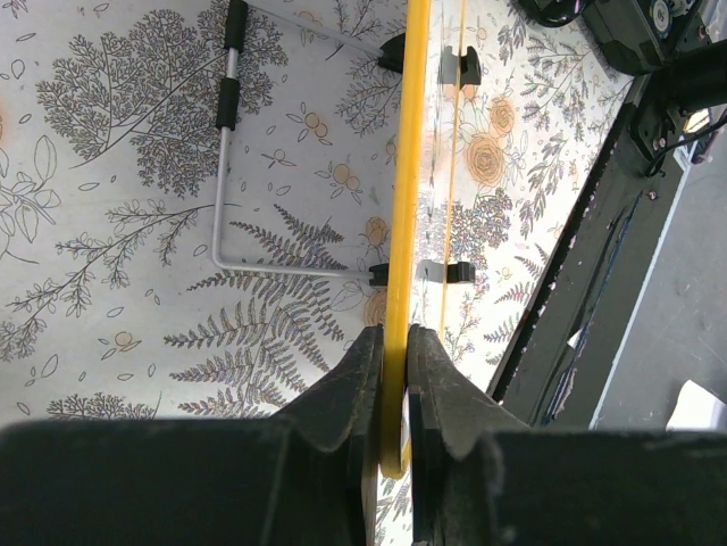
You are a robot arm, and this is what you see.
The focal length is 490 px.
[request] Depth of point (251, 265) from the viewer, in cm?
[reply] The camera is 29 cm from point (251, 265).
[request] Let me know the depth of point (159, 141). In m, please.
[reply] Its depth is about 0.27 m.
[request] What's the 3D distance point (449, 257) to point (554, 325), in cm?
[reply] They're about 14 cm apart.
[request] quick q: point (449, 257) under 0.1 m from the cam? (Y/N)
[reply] N
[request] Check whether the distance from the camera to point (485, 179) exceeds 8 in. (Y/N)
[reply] Y
